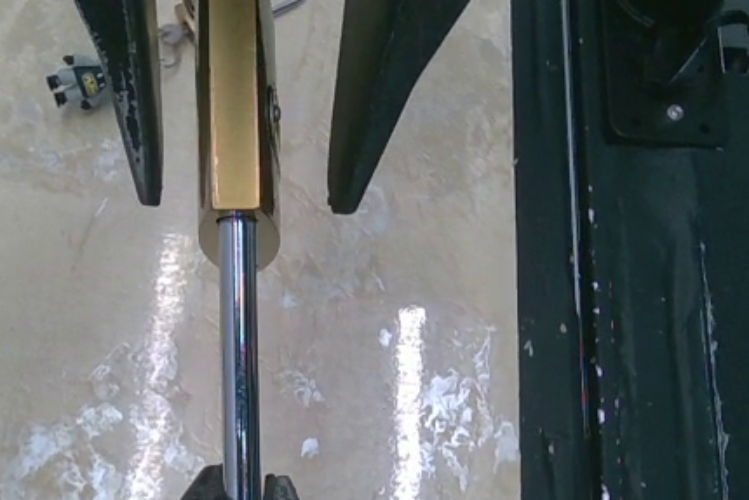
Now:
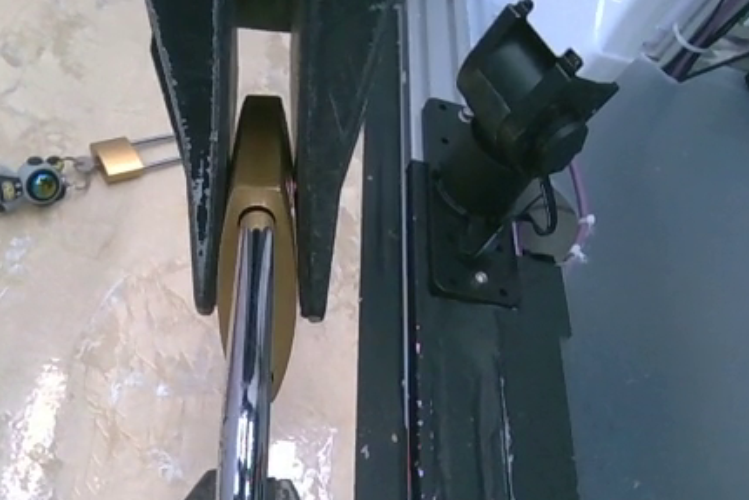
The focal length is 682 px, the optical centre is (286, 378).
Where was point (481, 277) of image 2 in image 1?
[675, 112]
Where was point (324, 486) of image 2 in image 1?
[484, 397]
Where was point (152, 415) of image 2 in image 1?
[281, 331]
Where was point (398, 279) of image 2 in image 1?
[561, 127]
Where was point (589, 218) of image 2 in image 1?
out of view
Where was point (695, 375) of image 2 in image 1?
out of view
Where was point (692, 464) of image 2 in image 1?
out of view
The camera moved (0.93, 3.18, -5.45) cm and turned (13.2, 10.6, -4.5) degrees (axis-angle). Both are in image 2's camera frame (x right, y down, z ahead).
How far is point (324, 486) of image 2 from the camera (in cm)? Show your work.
In image 1: (484, 397)
Lens distortion: small
Without the rotation = (484, 397) rotated by (-13.2, -10.6, 4.5) degrees = (349, 566)
Parallax in y = 566 - 486 = 80 px
Pixels from centre = 566 - 378 = 188 px
Depth = (focal length * move down - pixels from centre * move ahead) / parallax = (682 * 3.18 - 188 * (-5.45)) / 80 = (2168.76 - (-1024.6)) / 80 = 3193.36 / 80 = 39.9 cm
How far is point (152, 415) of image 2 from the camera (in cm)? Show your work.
In image 1: (281, 331)
Lens distortion: small
Without the rotation = (281, 331) rotated by (-13.2, -10.6, 4.5) degrees = (150, 485)
Parallax in y = 485 - 415 = 70 px
Pixels from centre = 485 - 378 = 107 px
Depth = (focal length * move down - pixels from centre * move ahead) / parallax = (682 * 3.18 - 107 * (-5.45)) / 70 = (2168.76 - (-583.15)) / 70 = 2751.91 / 70 = 39.3 cm
